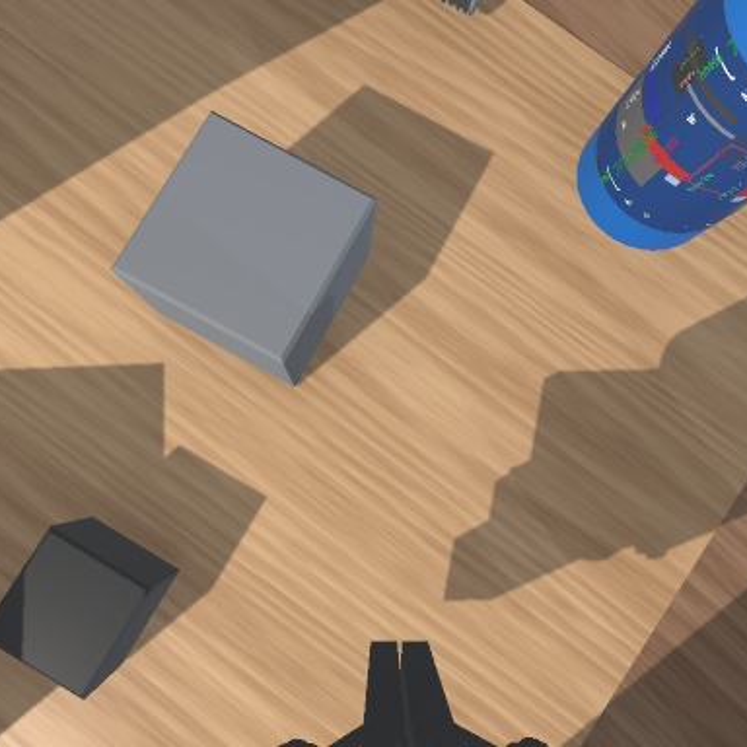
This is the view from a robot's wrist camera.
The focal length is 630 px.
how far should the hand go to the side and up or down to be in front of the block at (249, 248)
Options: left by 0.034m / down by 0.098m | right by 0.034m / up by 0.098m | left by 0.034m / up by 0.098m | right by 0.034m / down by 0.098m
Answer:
left by 0.034m / up by 0.098m
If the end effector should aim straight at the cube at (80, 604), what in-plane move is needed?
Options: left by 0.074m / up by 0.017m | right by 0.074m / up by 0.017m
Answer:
left by 0.074m / up by 0.017m
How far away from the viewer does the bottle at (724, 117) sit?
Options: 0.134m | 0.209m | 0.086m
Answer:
0.134m
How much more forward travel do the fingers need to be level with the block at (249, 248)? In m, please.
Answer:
0.009m
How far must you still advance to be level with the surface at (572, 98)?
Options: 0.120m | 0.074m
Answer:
0.074m
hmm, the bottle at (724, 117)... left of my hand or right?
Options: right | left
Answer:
right
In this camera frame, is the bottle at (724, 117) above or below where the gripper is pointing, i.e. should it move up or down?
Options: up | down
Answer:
up
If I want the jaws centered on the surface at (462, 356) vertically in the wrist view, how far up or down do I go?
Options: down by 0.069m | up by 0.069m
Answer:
up by 0.069m
